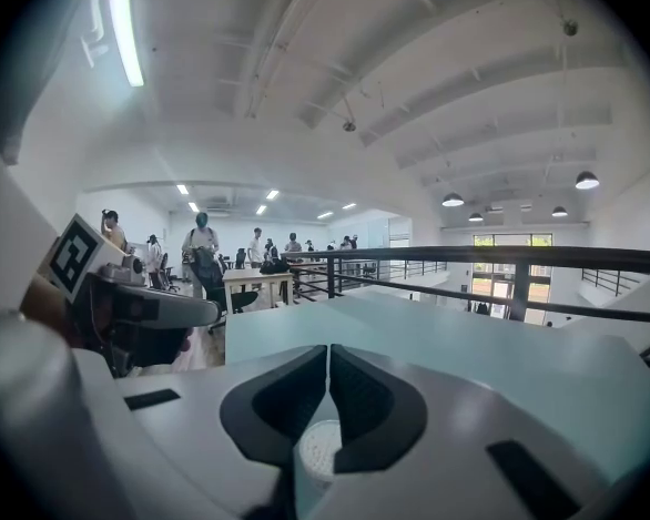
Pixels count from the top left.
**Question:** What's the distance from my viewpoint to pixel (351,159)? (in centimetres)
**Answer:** 352.5

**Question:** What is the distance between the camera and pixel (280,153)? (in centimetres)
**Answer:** 273.6

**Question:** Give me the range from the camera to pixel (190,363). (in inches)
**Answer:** 48.6

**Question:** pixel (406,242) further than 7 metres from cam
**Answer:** no

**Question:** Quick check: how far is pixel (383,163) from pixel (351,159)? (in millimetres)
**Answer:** 1145

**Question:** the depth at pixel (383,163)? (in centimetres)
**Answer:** 404.8

